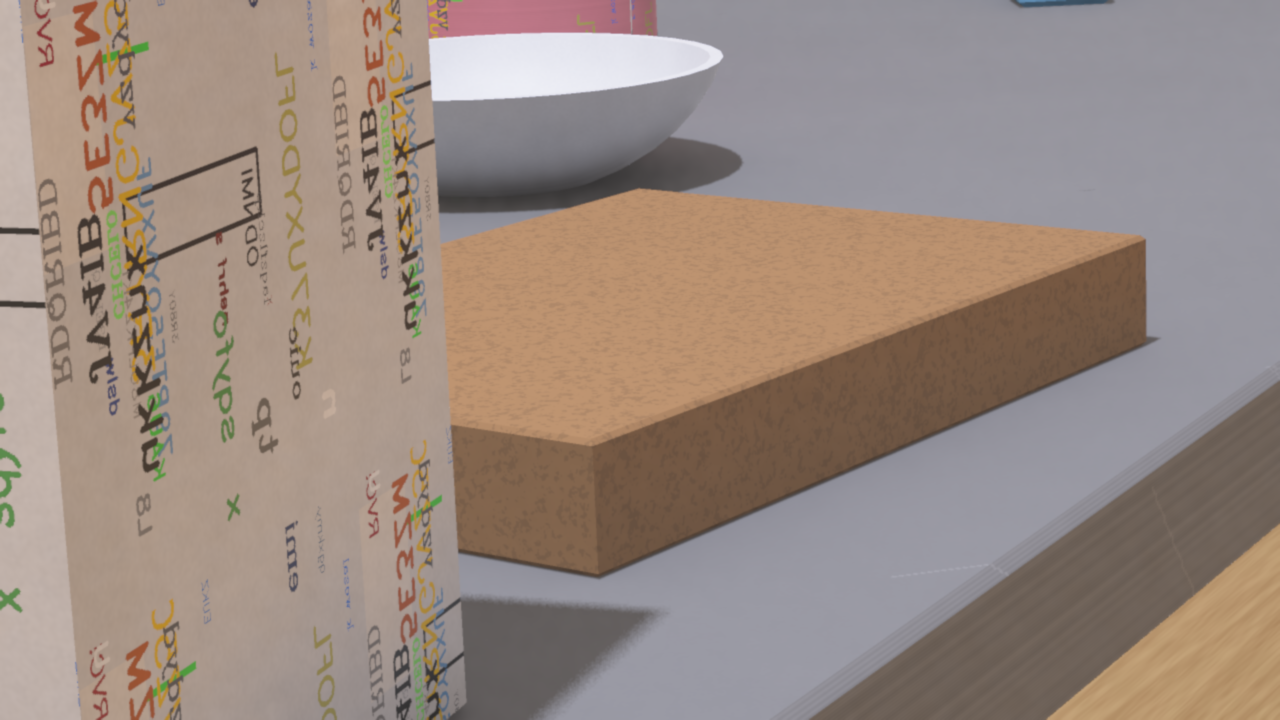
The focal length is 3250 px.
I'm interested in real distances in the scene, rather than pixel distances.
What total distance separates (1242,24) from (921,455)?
508mm

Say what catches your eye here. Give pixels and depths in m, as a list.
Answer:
- box (740, 356): 0.504 m

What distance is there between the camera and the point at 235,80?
34.4cm

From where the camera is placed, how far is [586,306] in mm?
544

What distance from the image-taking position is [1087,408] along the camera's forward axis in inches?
21.47

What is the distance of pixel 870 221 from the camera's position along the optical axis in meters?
0.606

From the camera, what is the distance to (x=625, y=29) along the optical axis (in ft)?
2.954

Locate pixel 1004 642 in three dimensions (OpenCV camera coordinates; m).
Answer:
(0.052, 0.040, 0.463)

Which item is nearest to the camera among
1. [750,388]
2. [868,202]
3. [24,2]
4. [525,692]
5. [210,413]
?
[24,2]

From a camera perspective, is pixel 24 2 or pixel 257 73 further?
pixel 257 73

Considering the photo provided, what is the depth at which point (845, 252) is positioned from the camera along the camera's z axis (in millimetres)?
579

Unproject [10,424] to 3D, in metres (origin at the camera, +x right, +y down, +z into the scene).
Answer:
(-0.061, 0.006, 0.314)

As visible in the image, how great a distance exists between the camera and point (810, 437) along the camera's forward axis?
1.648ft

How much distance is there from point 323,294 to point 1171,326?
271mm

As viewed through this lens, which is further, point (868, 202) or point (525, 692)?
point (868, 202)

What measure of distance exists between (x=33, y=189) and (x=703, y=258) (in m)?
0.281

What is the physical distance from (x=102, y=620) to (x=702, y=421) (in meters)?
0.169

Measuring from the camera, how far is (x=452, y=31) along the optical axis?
35.18 inches
